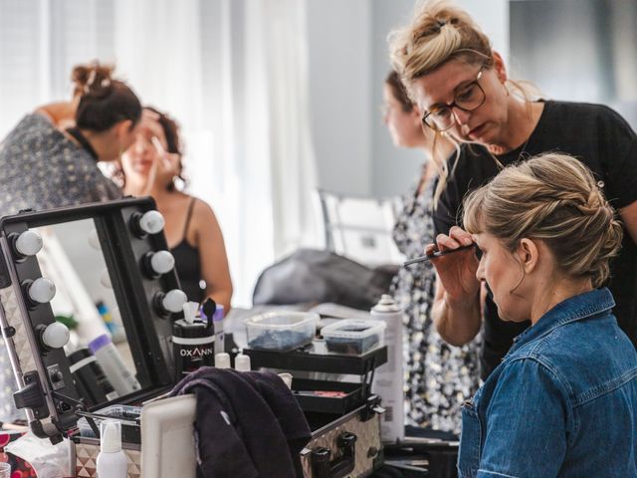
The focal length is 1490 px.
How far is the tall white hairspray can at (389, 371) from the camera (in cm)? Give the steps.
Edge pixels: (386, 294), (390, 442)
Actual span ≈ 27.2 cm
Span in pixels = √((390 - 386)² + (442 - 294)²) = 148 px
Depth = focal length × actual span / span in pixels = 1490 × 27.2 / 148 = 273.8 cm
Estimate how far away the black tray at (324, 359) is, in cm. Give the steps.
Edge pixels: (243, 351), (387, 359)
Actual span ≈ 25.2 cm
Span in pixels = √((387 - 243)² + (359 - 351)²) = 144 px
Depth = focal length × actual span / span in pixels = 1490 × 25.2 / 144 = 260.8 cm
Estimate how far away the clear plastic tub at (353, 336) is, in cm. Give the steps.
Edge pixels: (320, 334), (384, 334)
Actual span ≈ 11.2 cm
Span in pixels = 384 - 320 = 64 px
Depth = focal length × actual span / span in pixels = 1490 × 11.2 / 64 = 260.8 cm
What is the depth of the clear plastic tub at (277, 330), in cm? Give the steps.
Edge pixels: (245, 330), (316, 330)
Actual span ≈ 12.6 cm
Span in pixels = 316 - 245 = 71 px
Depth = focal length × actual span / span in pixels = 1490 × 12.6 / 71 = 264.4 cm
